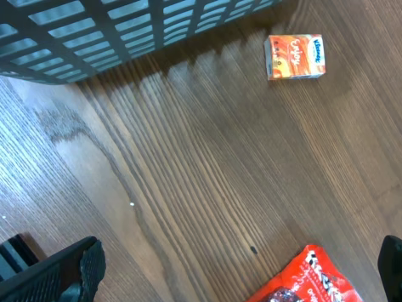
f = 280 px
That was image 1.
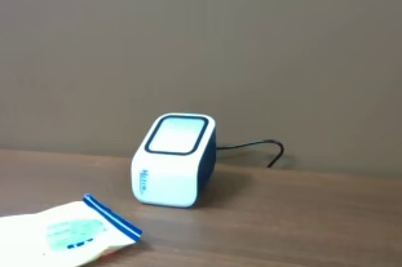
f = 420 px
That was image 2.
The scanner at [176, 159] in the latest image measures 10 centimeters across.
